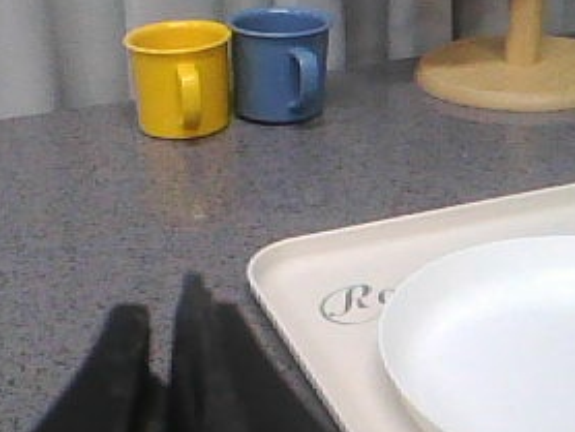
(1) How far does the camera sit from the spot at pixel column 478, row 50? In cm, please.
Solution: 83.5 centimetres
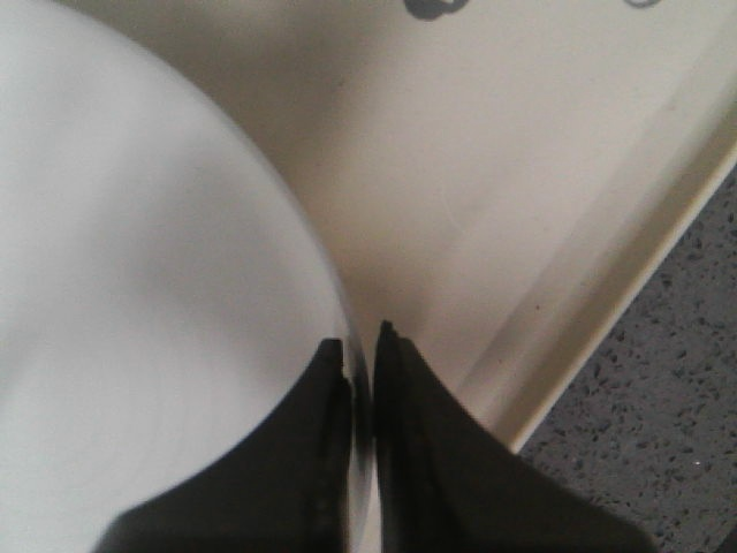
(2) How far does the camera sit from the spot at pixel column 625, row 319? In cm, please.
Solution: 15.4 centimetres
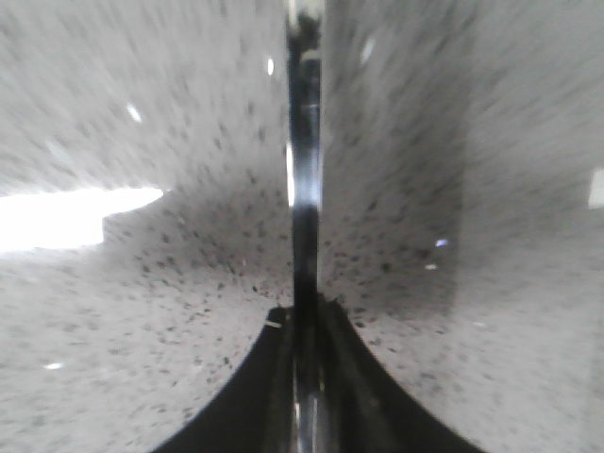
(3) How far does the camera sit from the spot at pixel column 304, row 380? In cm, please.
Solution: 10.3 centimetres
